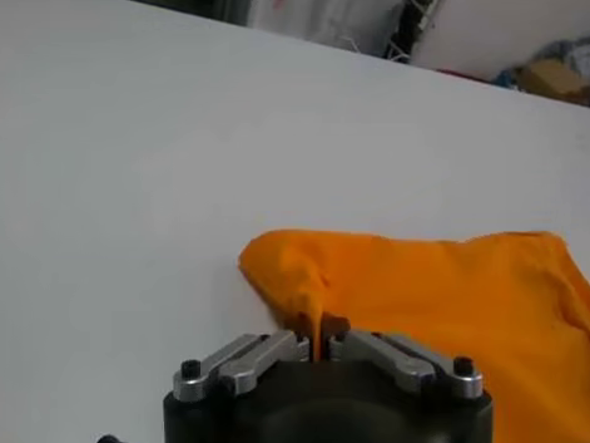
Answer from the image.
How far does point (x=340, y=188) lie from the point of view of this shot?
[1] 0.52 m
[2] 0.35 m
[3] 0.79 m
2

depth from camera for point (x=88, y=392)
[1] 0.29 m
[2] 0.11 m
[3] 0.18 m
3

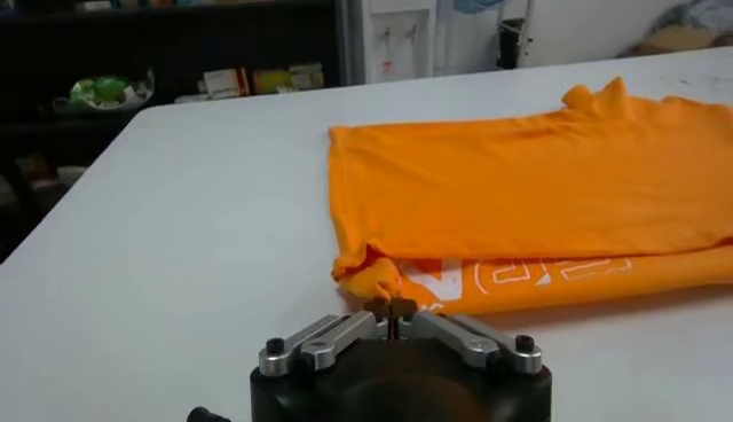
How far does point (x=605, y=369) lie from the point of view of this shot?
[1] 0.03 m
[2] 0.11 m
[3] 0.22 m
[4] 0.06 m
3

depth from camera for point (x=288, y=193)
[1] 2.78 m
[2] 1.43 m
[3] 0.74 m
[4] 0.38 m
4

